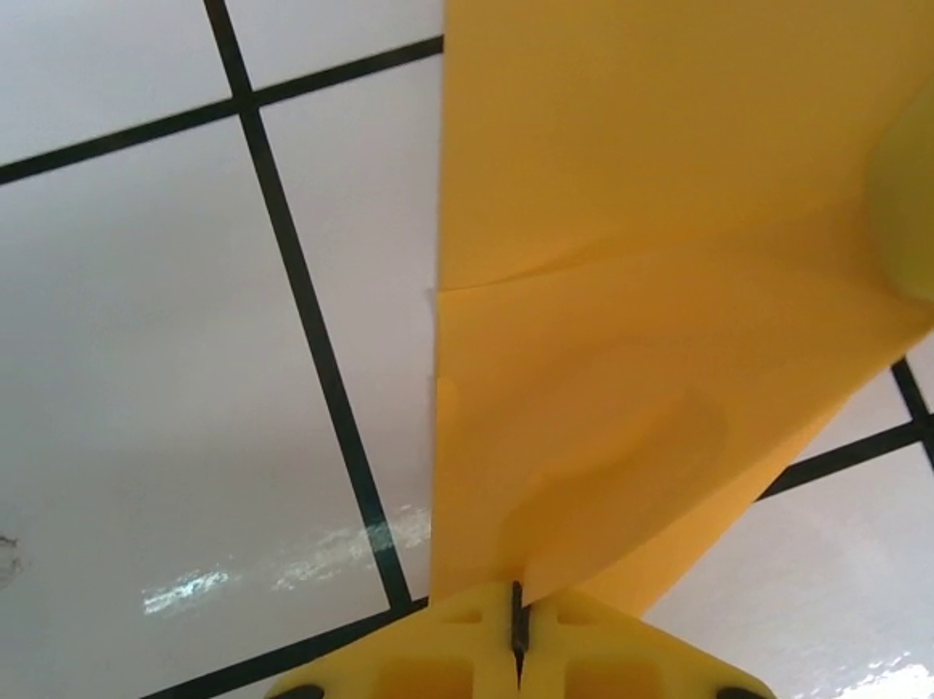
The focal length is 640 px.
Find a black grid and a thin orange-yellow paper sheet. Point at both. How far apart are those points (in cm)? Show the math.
Black grid: pixel (923, 429), depth ≈ 11.6 cm
Thin orange-yellow paper sheet: pixel (666, 296), depth ≈ 11.7 cm
Difference in the image plane ≈ 5.3 cm
Depth difference = 11.7 - 11.6 = 0.1 cm
Total distance = √(difference in the image plane² + depth difference²) = √(5.3² + 0.1²) = 5.3 cm
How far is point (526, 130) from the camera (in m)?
0.121
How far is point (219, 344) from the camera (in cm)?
11.5
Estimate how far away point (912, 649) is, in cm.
11.1
